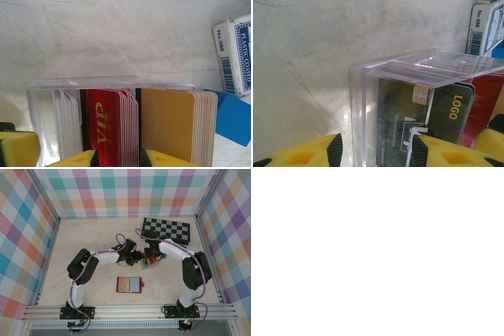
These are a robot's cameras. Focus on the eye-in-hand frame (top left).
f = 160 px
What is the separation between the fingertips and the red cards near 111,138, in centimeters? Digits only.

1.3

